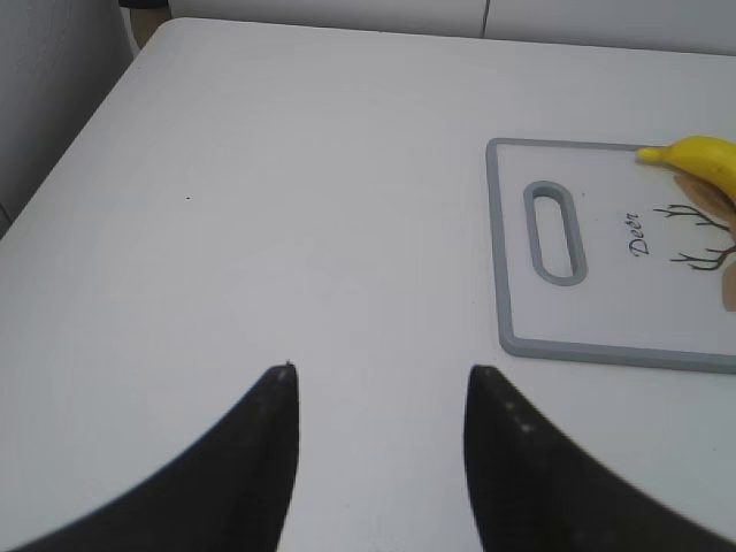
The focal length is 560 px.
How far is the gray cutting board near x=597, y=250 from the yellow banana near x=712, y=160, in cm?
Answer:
13.3 cm
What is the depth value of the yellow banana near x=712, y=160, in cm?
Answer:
47.1 cm
